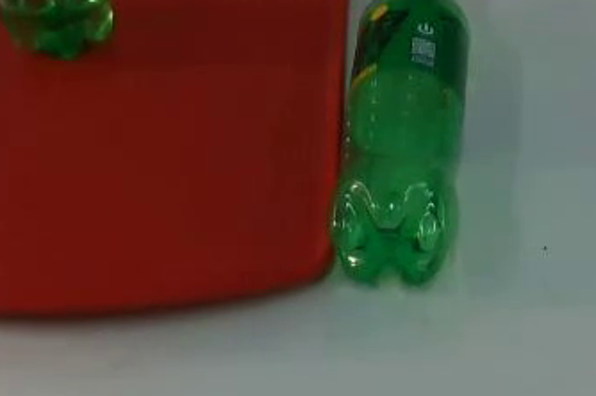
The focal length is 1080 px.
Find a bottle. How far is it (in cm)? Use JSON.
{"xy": [393, 213], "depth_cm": 48.2}
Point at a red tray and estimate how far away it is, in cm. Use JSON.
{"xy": [156, 172], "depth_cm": 57.6}
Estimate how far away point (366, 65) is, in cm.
54.6
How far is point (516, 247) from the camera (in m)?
0.529
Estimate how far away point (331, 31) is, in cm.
64.4
